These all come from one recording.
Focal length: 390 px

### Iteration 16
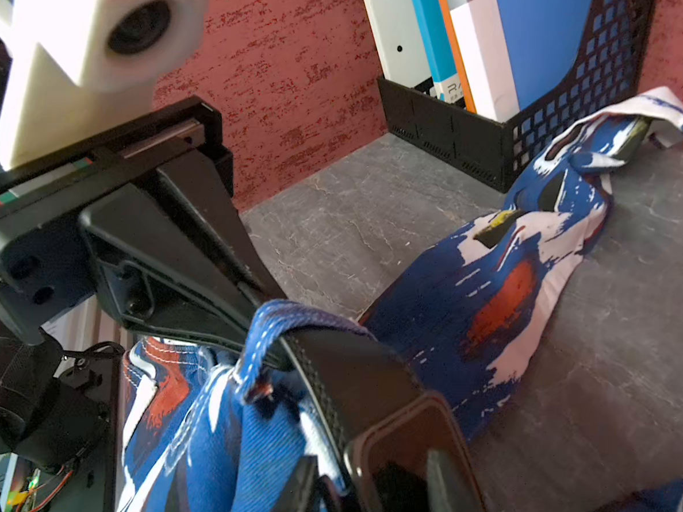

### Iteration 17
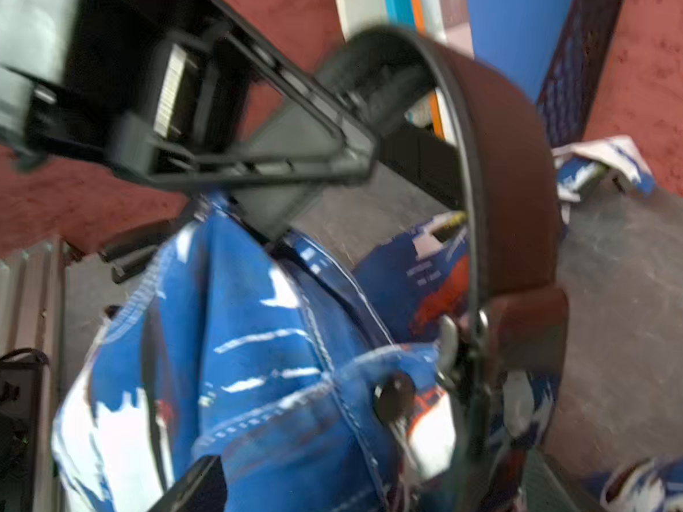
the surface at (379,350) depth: 13.2 cm.
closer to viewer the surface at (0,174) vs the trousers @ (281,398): The trousers @ (281,398).
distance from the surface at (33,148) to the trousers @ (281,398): 10.2 cm.
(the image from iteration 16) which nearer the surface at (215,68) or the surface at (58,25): The surface at (58,25).
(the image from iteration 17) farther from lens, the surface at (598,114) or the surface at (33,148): The surface at (598,114).
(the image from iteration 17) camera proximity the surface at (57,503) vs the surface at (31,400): The surface at (57,503).
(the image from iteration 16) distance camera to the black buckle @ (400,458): 8.8 cm.
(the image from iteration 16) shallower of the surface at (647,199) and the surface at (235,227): The surface at (235,227).
